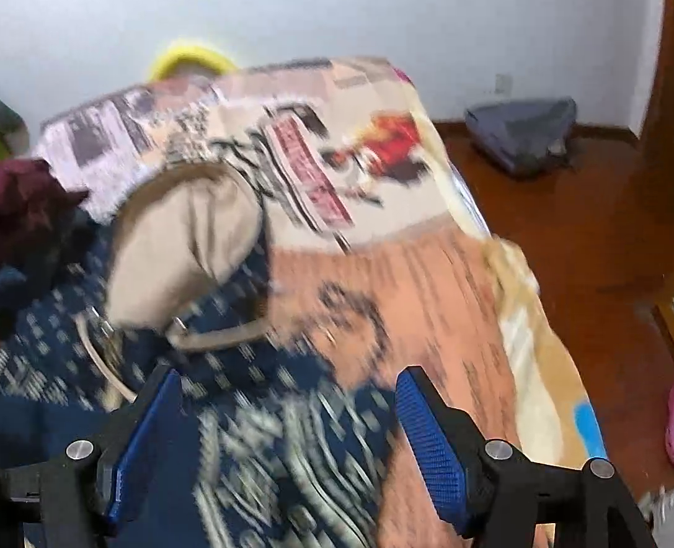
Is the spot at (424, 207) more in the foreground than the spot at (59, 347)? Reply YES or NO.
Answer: NO
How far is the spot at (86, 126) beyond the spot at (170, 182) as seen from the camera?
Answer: 15.1 centimeters
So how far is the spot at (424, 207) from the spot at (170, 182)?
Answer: 31.3 centimeters
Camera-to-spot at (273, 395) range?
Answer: 24.0 centimeters
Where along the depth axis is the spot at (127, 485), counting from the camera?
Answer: 5.9 centimeters
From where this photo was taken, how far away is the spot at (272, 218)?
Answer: 42.8 centimeters
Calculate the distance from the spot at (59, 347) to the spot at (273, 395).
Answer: 20.2 centimeters
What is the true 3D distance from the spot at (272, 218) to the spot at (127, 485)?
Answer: 38.6 centimeters
